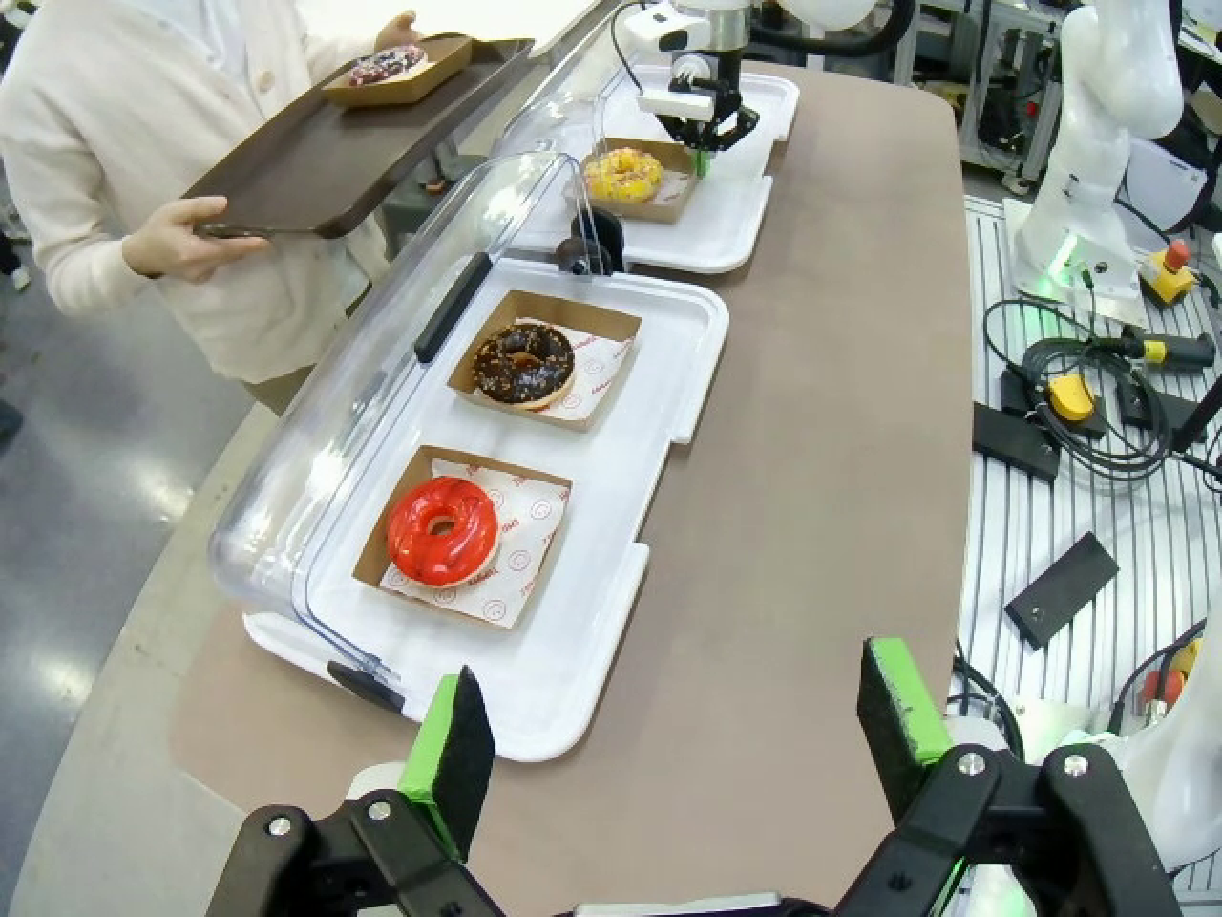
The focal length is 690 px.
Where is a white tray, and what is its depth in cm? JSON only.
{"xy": [541, 669], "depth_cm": 48.6}
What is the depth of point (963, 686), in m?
0.59
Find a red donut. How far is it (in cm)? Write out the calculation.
Position in the image: (443, 526)
Edge pixels: (388, 532), (497, 532)
Size in pixels = 497 - 388 = 109 px
Real size ≈ 8.7 cm
Distance = focal length × real size / size in pixels = 690 × 8.7 / 109 = 55.1 cm
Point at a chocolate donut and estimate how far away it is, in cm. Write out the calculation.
Position in the image: (524, 363)
Edge pixels: (474, 366), (573, 366)
Size in pixels = 573 - 474 = 99 px
Real size ≈ 9.1 cm
Distance = focal length × real size / size in pixels = 690 × 9.1 / 99 = 63.4 cm
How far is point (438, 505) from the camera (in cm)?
53.2
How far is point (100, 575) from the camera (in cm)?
154.5
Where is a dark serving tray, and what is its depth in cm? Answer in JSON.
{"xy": [316, 170], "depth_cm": 53.4}
